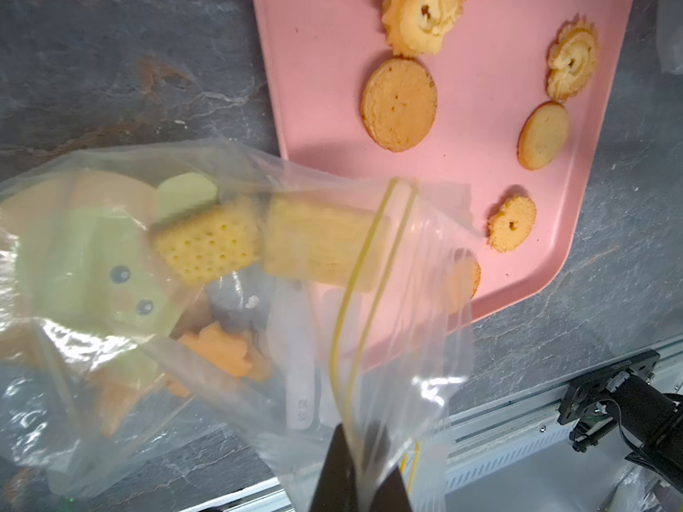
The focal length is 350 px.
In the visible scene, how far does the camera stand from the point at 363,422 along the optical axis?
3.38 inches

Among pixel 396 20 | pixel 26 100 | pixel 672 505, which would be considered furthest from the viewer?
pixel 672 505

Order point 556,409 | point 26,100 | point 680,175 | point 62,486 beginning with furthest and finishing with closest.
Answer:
point 556,409 → point 680,175 → point 62,486 → point 26,100

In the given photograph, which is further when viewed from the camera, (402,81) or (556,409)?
(556,409)

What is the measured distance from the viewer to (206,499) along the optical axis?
0.254 m

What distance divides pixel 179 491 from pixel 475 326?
243mm

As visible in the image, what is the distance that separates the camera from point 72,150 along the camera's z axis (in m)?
0.139

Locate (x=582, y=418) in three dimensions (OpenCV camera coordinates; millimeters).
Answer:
(334, 210, 476)

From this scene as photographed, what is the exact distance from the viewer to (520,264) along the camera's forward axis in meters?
0.279

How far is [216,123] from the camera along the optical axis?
15.3 cm

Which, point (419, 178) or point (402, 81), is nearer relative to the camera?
point (402, 81)

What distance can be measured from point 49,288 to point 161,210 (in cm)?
5.5

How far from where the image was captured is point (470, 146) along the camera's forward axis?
20.8cm

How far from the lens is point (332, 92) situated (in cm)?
16.3

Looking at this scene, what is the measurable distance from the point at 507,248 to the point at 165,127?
22.7 cm

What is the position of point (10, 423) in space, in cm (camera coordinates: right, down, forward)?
(-15.6, 7.4, 17.6)

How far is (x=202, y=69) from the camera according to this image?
0.143 meters

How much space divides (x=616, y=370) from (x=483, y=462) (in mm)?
218

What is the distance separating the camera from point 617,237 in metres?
0.328

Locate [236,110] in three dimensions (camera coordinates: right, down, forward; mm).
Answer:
(-45, -60, 154)

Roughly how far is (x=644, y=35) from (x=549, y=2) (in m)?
0.107

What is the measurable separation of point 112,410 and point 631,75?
389 millimetres

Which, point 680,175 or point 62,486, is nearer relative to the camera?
point 62,486
